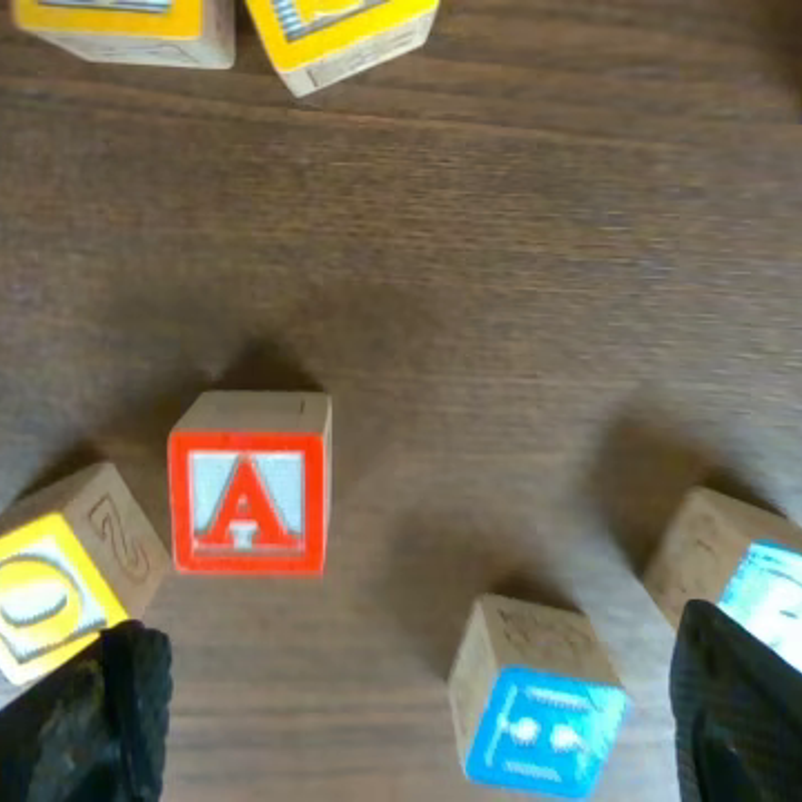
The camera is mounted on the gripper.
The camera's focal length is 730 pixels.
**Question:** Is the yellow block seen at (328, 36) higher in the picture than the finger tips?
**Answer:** Yep.

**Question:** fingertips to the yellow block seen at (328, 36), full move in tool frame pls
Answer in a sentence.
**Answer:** Measured from the fingertips in gripper coordinates, the yellow block seen at (328, 36) lies 10 millimeters to the left, 74 millimeters up and 65 millimeters forward.

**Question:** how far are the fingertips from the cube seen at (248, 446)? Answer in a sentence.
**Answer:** The gap from the gripper tips to the cube seen at (248, 446) is around 57 millimeters.

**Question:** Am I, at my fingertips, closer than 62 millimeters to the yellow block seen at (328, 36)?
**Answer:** nope

